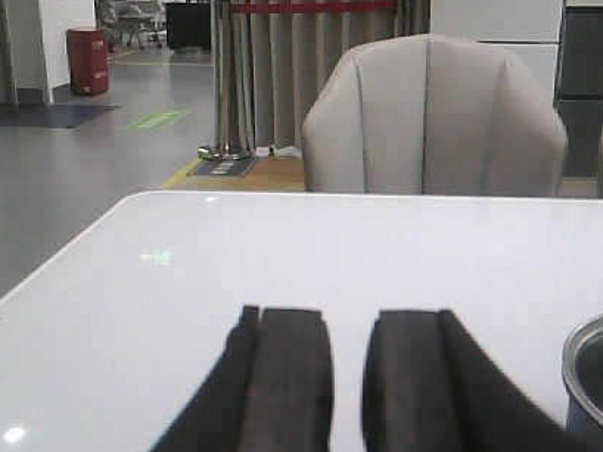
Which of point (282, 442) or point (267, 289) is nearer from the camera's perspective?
point (282, 442)

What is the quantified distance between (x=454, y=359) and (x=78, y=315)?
535mm

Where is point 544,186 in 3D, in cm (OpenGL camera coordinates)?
(43.1, 7.0, -125.6)

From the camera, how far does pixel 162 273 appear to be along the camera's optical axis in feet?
2.254

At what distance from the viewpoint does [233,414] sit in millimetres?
88

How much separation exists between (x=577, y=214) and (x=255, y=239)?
15.23 inches

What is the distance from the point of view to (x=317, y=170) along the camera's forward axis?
1.304 m

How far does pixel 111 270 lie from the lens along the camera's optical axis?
683 mm

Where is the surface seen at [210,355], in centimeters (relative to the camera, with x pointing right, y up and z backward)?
(-6.8, -9.7, -55.6)

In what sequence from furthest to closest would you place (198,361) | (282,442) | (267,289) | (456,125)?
(456,125) → (267,289) → (198,361) → (282,442)

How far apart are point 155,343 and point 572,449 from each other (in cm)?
51.0

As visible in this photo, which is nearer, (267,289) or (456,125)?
(267,289)

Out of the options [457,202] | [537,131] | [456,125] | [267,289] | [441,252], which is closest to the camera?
[267,289]

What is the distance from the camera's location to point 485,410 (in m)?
0.086

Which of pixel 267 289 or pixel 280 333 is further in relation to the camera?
pixel 267 289

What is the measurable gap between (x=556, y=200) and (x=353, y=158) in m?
0.506

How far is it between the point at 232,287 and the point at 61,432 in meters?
0.222

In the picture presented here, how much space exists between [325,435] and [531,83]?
1309 millimetres

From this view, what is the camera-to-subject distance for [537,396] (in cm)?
49.5

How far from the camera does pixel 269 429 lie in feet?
0.286

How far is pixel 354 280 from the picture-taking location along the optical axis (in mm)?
684

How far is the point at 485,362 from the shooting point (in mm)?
96

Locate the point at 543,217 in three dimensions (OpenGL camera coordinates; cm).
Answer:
(28.7, 1.0, -84.2)
